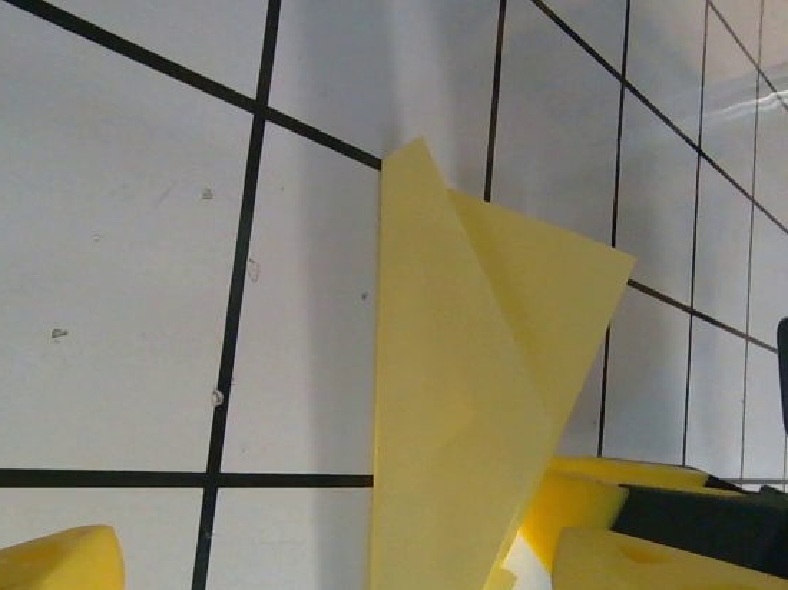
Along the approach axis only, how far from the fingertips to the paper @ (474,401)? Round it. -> The paper @ (474,401) is 8 cm ahead.
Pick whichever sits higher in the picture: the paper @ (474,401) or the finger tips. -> The paper @ (474,401) is higher in the picture.
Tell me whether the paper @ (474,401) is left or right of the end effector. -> The paper @ (474,401)? right.
